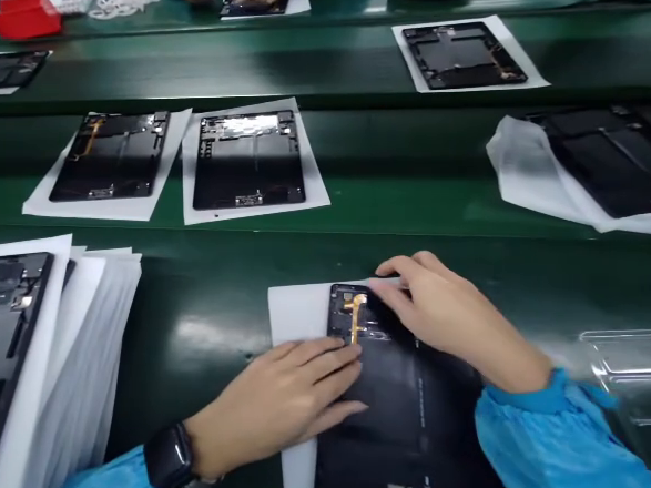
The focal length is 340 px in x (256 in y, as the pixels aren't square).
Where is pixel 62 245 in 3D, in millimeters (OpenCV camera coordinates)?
(-244, 3, 289)

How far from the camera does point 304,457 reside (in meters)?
0.327

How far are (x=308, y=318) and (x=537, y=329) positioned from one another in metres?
0.234

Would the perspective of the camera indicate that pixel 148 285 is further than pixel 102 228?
No

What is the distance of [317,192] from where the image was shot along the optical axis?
45.8cm

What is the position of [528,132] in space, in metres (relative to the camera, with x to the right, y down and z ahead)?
(0.272, -0.203, 0.496)

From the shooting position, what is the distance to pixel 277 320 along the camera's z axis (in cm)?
37.8

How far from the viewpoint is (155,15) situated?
69.7 cm

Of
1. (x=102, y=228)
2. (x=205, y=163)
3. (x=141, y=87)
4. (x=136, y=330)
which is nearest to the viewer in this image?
(x=136, y=330)

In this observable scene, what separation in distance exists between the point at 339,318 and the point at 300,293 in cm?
5.4

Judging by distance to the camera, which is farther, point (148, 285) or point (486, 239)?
point (486, 239)

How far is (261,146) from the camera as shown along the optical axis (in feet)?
1.634

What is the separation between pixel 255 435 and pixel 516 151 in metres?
0.518

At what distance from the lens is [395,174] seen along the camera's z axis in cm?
47.6

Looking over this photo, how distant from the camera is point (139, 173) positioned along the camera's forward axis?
471 millimetres

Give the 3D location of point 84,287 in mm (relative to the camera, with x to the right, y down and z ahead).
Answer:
(-214, 52, 283)

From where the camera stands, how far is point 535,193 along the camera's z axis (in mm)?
452

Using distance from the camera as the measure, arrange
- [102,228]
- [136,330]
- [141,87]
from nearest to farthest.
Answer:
[136,330], [102,228], [141,87]

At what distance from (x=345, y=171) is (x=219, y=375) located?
35.7 centimetres

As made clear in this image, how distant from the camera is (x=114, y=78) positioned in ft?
1.918

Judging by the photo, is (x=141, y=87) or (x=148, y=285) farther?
(x=141, y=87)

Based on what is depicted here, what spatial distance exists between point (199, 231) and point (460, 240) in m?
0.325

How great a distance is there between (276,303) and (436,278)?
0.170 metres
